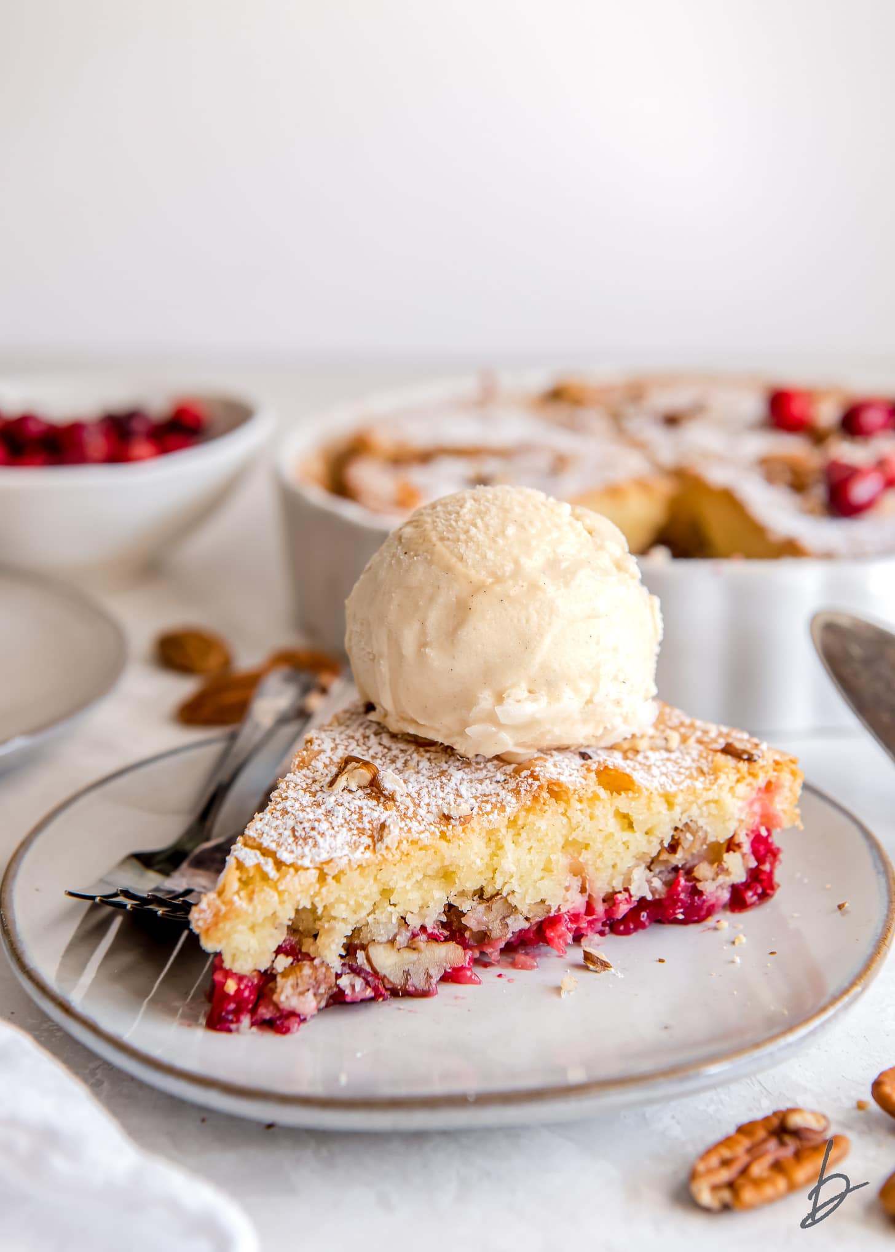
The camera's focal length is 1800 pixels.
**Question:** Am I right that the scoop of vanilla ice cream at pixel (506, 626) is wider than 120 millimetres?
**Answer:** Nope.

**Question:** What's the spatial distance between the pecan half on table at pixel (764, 1160) and the silver fork at pixel (166, 862), in mm? Don't use digits.
**Answer:** One hundred twenty-one millimetres.

**Question:** Farther one, the pecan half on table at pixel (764, 1160) or the silver fork at pixel (166, 862)?
**Answer:** The silver fork.

**Question:** How long does the slice of cranberry pie at pixel (477, 860) measure from end to end, in mm? Don't use digits.
**Answer:** One hundred eight millimetres.

